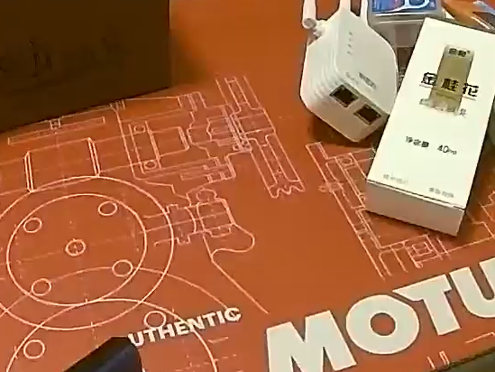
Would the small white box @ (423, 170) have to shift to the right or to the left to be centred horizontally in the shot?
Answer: left
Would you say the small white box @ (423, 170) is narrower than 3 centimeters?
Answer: no
